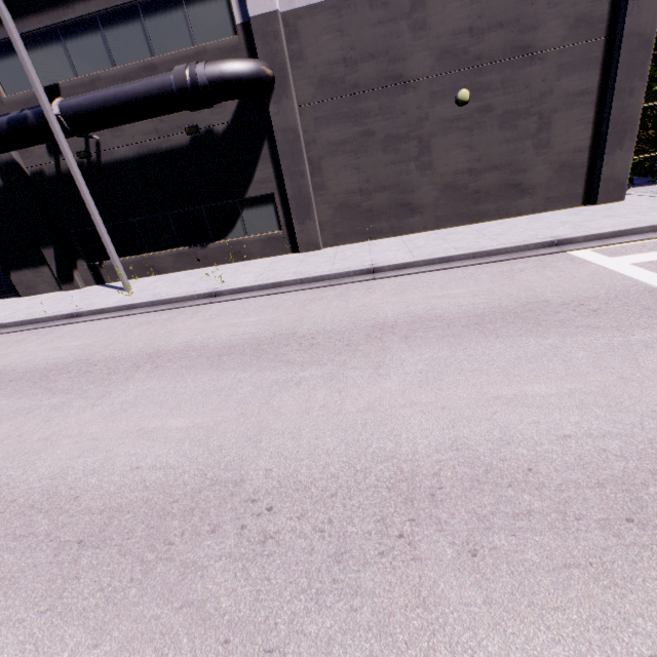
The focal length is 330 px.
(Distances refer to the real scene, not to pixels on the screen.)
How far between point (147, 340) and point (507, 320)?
8091 mm

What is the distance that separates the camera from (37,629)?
2.67 meters

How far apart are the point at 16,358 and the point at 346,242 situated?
10925mm

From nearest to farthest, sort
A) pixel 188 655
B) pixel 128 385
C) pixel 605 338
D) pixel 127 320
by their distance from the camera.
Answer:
pixel 188 655 < pixel 605 338 < pixel 128 385 < pixel 127 320

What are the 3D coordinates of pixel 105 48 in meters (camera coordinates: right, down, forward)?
(-7.60, -9.53, 11.19)

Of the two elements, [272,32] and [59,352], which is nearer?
[59,352]

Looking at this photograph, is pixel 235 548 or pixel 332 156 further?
pixel 332 156

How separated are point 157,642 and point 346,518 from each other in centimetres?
166

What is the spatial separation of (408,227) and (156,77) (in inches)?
381

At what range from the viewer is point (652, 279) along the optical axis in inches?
251

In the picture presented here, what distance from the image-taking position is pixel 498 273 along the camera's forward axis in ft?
26.7

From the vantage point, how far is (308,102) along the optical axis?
11320 millimetres

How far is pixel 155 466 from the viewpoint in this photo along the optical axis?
412 centimetres

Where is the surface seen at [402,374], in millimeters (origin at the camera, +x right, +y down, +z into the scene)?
(1130, 694, 4988)

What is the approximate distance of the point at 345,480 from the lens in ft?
11.3

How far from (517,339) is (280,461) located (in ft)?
13.6

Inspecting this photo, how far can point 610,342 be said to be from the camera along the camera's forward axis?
4801 mm

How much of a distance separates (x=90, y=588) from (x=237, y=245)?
12.3 meters

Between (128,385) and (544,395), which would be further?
(128,385)

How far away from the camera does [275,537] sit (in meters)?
3.02

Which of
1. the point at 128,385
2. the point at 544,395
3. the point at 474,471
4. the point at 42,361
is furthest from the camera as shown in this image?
the point at 42,361

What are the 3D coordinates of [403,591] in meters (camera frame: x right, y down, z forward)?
(0.57, 1.97, 2.46)

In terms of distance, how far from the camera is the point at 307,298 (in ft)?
29.5
